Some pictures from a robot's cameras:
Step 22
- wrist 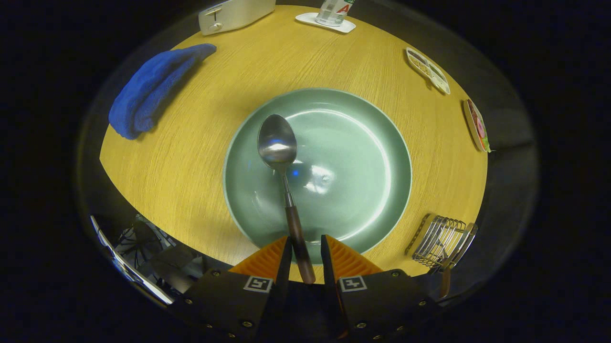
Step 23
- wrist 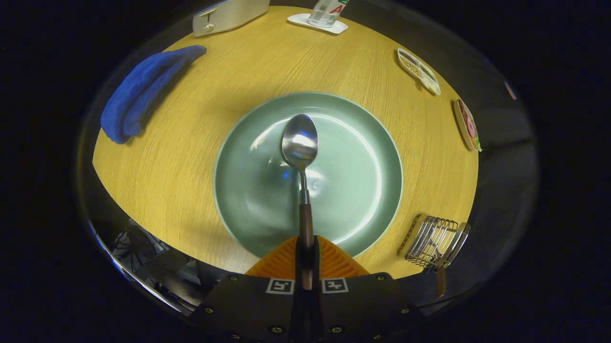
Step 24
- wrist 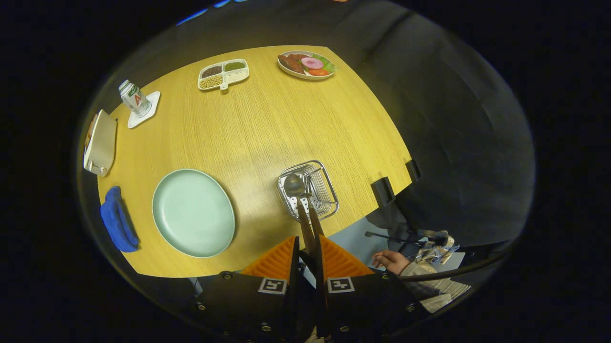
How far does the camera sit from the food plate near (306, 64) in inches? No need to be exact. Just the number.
16
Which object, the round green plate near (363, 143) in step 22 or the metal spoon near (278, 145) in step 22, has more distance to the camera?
round green plate
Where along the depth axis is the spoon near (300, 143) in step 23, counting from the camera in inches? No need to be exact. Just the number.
6
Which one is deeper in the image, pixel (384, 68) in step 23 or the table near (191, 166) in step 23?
pixel (384, 68) in step 23
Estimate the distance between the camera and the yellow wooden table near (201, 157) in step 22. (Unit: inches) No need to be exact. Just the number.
6
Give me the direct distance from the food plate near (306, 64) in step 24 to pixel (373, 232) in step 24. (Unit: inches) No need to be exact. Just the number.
56
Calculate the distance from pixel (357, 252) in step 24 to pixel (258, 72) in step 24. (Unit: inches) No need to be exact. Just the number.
60
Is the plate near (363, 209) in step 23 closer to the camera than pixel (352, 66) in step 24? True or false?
true
